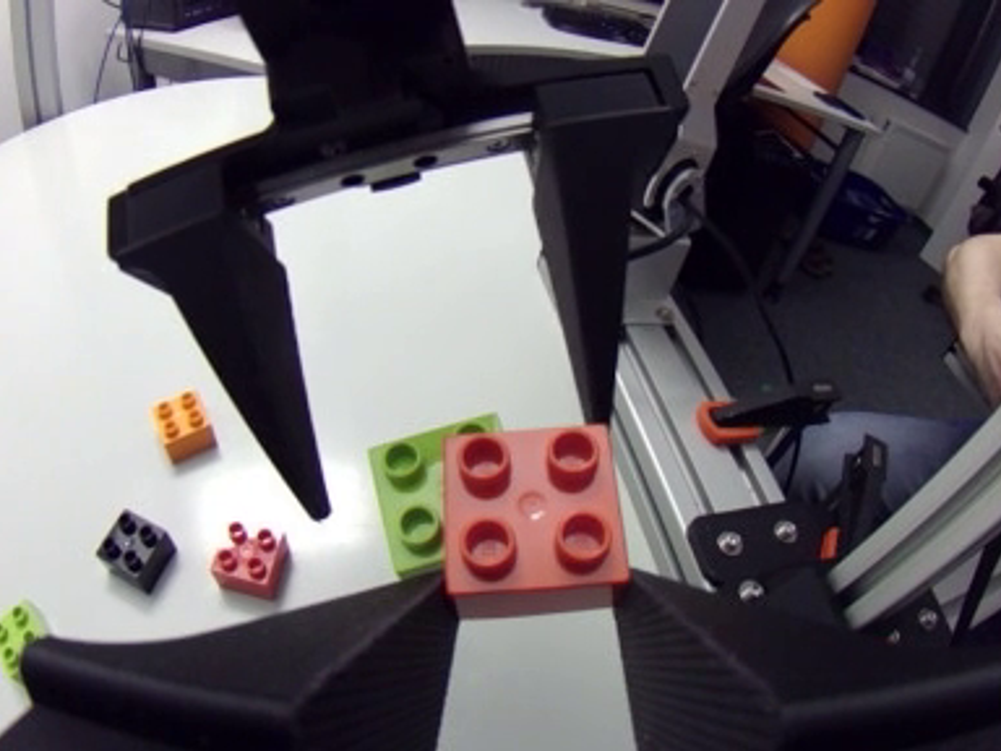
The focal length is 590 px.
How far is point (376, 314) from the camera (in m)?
0.415
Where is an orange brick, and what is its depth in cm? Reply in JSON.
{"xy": [181, 418], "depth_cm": 30.0}
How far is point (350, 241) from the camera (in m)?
0.466
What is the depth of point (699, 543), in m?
0.288
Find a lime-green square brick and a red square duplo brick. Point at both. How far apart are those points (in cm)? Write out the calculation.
Lime-green square brick: at (407, 460), depth ~ 13.9 cm
Red square duplo brick: at (535, 530), depth ~ 10.9 cm
Gap across the image ~ 3.2 cm
Depth gap = 13.9 - 10.9 = 3.0 cm
Distance = sqrt(gap across the image**2 + depth gap**2) = sqrt(3.2**2 + 3.0**2) = 4.4 cm
